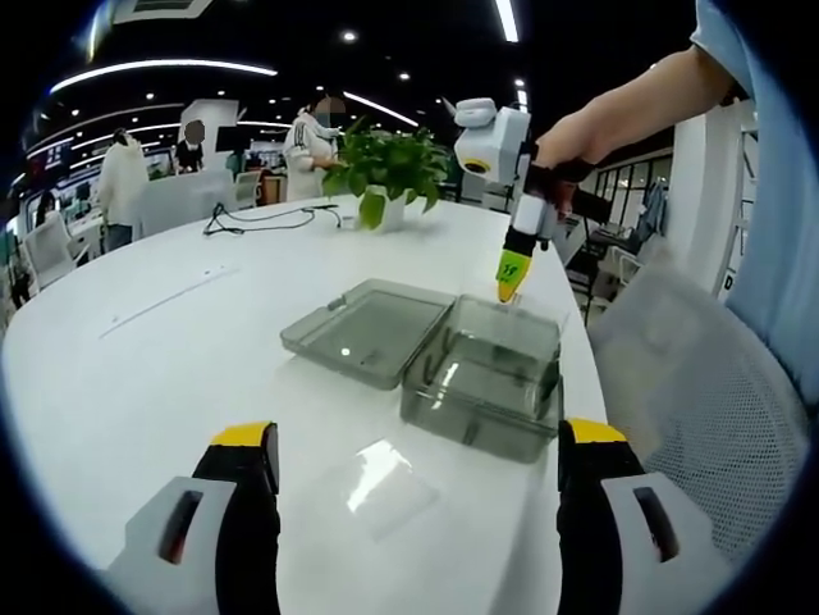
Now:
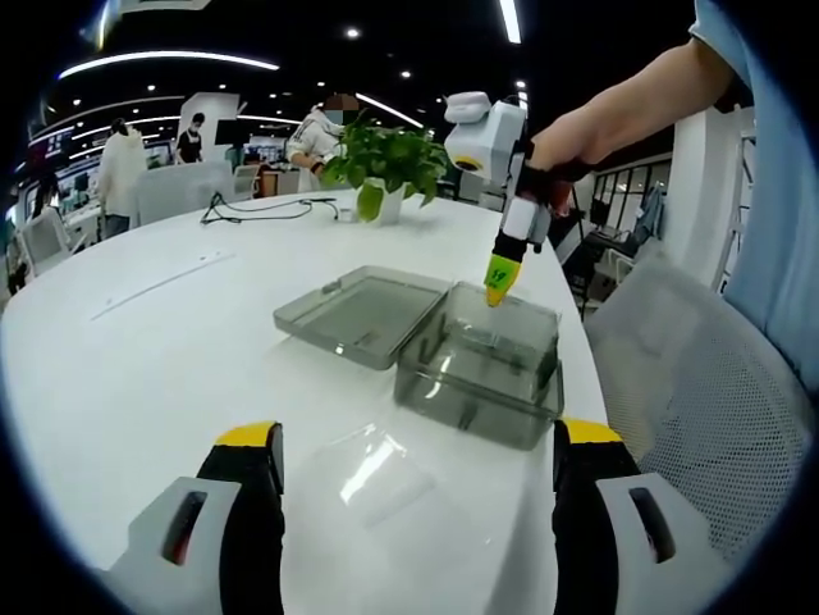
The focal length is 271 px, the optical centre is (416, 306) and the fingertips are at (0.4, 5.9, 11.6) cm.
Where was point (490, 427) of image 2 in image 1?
[494, 442]
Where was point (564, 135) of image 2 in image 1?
[567, 136]
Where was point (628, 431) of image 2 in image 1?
[631, 437]
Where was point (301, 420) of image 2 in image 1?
[309, 439]
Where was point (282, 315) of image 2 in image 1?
[289, 336]
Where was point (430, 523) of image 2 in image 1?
[435, 532]
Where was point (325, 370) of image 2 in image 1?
[331, 391]
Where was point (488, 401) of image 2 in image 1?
[491, 419]
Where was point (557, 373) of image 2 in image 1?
[558, 388]
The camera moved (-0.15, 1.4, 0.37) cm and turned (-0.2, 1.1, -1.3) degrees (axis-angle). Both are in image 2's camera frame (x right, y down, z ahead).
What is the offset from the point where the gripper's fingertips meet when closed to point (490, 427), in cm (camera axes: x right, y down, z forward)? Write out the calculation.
Match in image 1: (494, 442)
Lens distortion: too large to triangulate
Estimated depth: about 16.6 cm
Right of the camera: about 5.1 cm
Down from the camera: about 8.3 cm
From the fingertips = (right, down, depth) - fingertips = (5.1, 8.3, 16.6) - (0.4, 5.9, 11.6) = (4.7, 2.4, 5.0) cm
Between the fingers? no
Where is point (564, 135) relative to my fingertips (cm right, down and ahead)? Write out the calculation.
Match in image 1: (567, 136)
Lens distortion: too large to triangulate
Estimated depth: about 16.9 cm
Right of the camera: about 12.6 cm
Down from the camera: about -14.4 cm
From the fingertips = (right, down, depth) - fingertips = (12.6, -14.4, 16.9) - (0.4, 5.9, 11.6) = (12.2, -20.3, 5.3) cm
Between the fingers? no
